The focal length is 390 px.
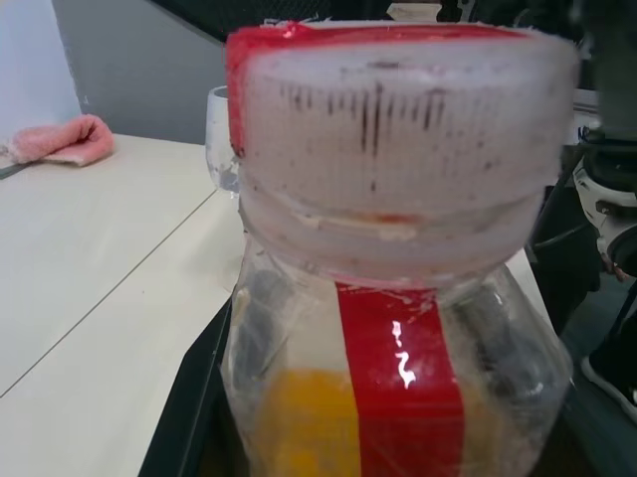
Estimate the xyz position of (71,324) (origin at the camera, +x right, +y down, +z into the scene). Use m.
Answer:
(-0.204, 0.070, 0.321)

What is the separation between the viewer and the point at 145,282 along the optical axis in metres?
0.369

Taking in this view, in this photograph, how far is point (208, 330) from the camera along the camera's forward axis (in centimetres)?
7.4

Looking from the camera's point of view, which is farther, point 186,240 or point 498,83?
point 186,240

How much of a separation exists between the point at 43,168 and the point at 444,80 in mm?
680

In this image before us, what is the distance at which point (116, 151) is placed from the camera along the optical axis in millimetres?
651

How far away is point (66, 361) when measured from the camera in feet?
0.951

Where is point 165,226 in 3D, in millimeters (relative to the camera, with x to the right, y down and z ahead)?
(-176, -17, 454)

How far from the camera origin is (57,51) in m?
0.719

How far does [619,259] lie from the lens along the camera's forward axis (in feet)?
0.926

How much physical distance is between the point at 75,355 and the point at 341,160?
1.017 feet

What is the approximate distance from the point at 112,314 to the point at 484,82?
346 millimetres

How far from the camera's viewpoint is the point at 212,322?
0.075m

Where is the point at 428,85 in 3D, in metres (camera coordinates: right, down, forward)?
(0.019, -0.026, 0.066)

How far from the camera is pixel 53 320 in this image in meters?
0.323

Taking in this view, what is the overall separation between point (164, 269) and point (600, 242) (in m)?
0.376

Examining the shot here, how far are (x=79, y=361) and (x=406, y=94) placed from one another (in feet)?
1.044

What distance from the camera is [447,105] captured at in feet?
0.223

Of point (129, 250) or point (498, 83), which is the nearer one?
point (498, 83)

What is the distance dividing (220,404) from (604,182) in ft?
0.974
